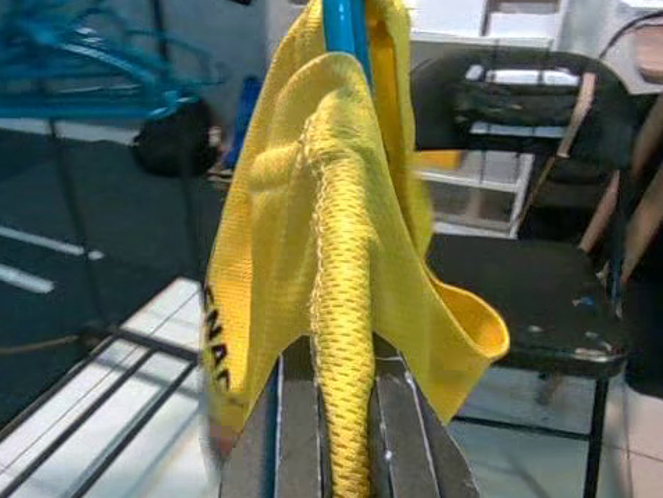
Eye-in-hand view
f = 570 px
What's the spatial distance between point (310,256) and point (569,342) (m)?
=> About 0.802 meters apart.
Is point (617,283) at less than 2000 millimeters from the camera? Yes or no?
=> Yes
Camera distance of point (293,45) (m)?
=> About 0.186 meters from the camera.
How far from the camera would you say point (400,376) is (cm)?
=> 8.3 centimeters from the camera.
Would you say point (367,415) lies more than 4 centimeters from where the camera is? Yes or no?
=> Yes
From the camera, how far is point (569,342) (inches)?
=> The depth is 32.7 inches.
